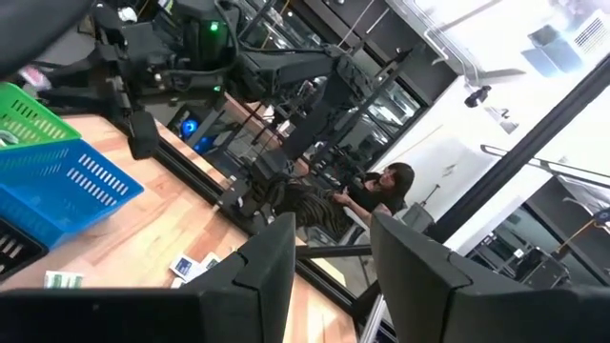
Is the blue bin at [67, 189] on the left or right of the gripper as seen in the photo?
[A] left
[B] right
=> A
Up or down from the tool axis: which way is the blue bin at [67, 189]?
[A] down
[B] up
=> A
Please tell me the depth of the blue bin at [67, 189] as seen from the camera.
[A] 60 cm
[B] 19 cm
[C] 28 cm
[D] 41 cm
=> D
